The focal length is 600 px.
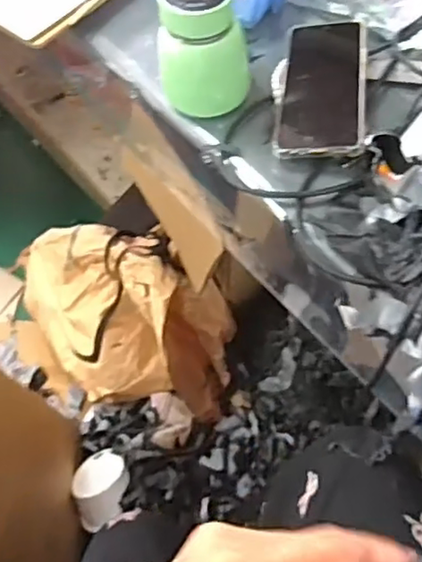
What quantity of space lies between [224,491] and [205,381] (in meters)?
0.172

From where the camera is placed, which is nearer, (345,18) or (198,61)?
(198,61)

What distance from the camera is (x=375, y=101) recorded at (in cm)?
54.7

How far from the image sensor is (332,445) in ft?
1.960

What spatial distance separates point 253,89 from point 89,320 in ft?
2.330

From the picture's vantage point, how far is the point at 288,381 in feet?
3.613

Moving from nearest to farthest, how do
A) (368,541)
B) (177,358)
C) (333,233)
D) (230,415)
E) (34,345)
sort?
(368,541), (333,233), (177,358), (230,415), (34,345)

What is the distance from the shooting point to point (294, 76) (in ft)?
1.775

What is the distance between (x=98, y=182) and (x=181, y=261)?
46.8cm

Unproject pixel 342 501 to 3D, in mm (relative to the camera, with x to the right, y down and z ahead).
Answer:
(115, 181, 573)

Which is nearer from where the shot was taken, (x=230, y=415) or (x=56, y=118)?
(x=230, y=415)

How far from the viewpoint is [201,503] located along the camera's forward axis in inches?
42.87

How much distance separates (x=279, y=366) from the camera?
1108mm

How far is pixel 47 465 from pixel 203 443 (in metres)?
0.258

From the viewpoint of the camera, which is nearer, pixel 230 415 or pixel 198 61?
pixel 198 61

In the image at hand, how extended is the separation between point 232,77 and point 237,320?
634mm

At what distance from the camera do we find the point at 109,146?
1.383m

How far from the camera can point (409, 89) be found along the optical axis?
21.11 inches

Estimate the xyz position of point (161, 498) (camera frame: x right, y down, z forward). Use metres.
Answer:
(-0.079, 0.344, 1.121)

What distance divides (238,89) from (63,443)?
2.749 ft

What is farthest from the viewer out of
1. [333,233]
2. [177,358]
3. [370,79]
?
[177,358]

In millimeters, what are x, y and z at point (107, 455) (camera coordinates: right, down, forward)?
(-184, 299, 1209)

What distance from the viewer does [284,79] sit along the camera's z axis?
54.3 cm
